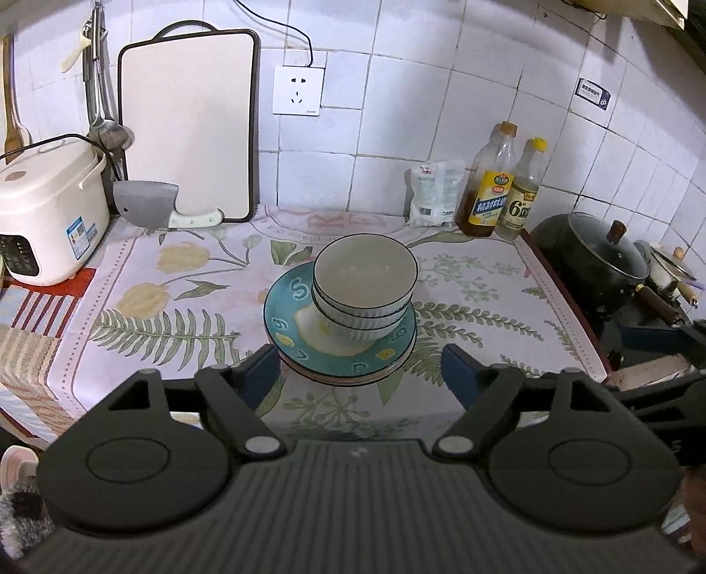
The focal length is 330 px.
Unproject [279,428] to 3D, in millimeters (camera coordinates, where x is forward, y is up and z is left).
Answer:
(342, -177, 87)

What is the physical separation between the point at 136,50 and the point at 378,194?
575 mm

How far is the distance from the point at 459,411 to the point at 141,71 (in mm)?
745

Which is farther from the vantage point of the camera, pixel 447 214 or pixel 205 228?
pixel 447 214

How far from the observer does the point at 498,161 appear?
594 mm

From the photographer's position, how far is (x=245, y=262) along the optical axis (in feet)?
1.761

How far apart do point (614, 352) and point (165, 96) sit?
41.49 inches

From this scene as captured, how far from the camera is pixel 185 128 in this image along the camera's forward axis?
49.6cm

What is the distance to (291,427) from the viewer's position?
1.135 feet

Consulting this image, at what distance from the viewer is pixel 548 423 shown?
0.061 meters

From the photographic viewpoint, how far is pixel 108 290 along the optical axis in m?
0.438

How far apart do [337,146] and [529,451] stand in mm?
618

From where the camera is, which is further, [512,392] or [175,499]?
[512,392]

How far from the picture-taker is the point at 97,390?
32.0 centimetres

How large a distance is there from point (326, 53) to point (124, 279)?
1.693 ft

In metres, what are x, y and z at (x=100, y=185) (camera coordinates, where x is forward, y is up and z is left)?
(0.482, 0.171, 0.493)

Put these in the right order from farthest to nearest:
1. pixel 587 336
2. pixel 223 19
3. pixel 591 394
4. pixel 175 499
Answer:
pixel 587 336 → pixel 223 19 → pixel 591 394 → pixel 175 499

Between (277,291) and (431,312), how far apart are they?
9.36 inches

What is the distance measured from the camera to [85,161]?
40.7 centimetres

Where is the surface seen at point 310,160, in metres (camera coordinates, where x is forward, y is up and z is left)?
(0.614, 0.221, 0.087)

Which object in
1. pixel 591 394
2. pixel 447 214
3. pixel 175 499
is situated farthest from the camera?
pixel 447 214

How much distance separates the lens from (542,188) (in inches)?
27.33

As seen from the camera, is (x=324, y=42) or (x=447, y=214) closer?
(x=324, y=42)
